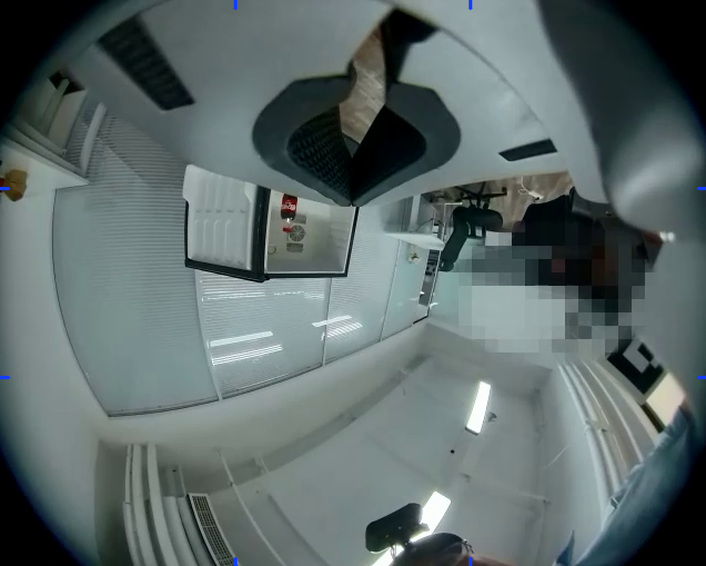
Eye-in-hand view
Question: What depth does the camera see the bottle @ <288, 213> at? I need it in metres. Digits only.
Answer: 0.64

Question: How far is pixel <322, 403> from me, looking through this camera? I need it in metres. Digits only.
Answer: 1.90

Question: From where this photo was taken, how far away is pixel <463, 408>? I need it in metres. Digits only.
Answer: 2.25

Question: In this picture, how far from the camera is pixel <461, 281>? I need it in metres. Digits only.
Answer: 3.37

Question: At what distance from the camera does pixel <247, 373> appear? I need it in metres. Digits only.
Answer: 1.18

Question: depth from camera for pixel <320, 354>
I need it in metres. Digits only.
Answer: 1.73

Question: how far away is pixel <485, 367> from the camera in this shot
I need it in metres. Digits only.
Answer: 2.91

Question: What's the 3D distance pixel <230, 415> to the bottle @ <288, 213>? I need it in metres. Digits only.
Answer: 1.78

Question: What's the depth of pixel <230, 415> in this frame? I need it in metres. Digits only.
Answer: 1.07

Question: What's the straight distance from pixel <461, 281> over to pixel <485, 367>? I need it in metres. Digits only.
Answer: 2.04

